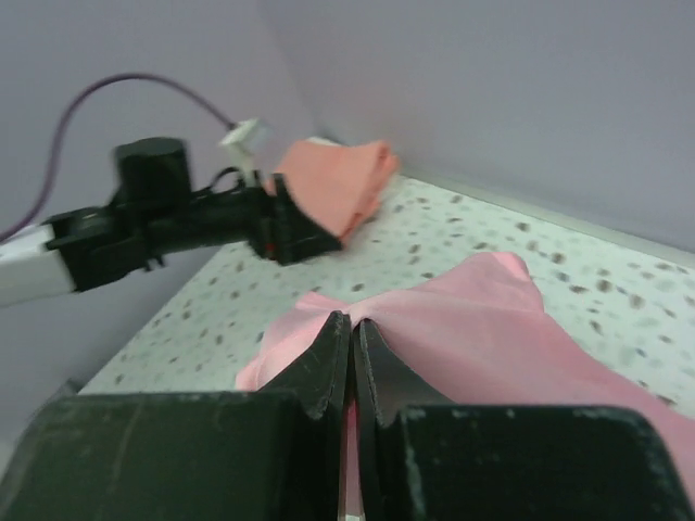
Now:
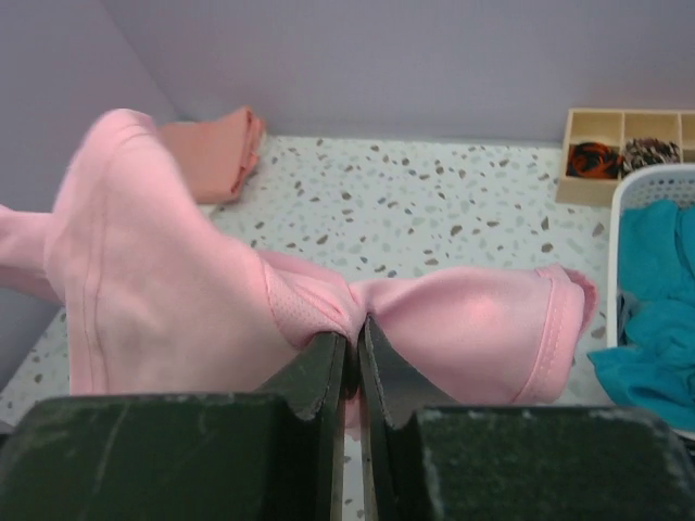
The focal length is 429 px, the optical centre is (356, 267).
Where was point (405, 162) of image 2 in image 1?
[553, 256]
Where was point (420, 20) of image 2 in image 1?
[631, 83]
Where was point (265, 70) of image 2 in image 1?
[411, 104]
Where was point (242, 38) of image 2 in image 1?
[391, 66]
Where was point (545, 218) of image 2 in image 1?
out of view
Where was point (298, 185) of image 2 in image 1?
[415, 249]
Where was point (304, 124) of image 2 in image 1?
[446, 170]
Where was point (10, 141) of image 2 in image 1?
hidden
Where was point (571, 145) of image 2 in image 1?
out of view
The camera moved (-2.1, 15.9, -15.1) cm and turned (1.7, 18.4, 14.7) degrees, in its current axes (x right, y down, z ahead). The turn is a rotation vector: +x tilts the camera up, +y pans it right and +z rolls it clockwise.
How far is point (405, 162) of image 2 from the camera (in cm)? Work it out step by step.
In image 1: (553, 256)
Lens distortion: small
Corrected for the turn = (553, 256) rotated by (-1.7, -18.4, -14.7) degrees = (398, 240)
Shift in y = 240 − 162 = 78 px
Pixels from centre = 240 − 267 = -27 px
Depth = (focal length × move down − pixels from centre × move ahead) / shift = (429 × 15.9 − (-27) × (-15.1)) / 78 = (6821.1 − 407.7) / 78 = 6413.4 / 78 = 82.2 cm
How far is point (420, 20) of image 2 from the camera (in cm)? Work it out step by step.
In image 1: (631, 83)
Lens distortion: small
Corrected for the turn = (631, 83) rotated by (-1.7, -18.4, -14.7) degrees = (420, 79)
Shift in y = 79 − 20 = 59 px
Pixels from centre = 79 − 267 = -188 px
Depth = (focal length × move down − pixels from centre × move ahead) / shift = (429 × 15.9 − (-188) × (-15.1)) / 59 = (6821.1 − 2838.8) / 59 = 3982.3 / 59 = 67.5 cm
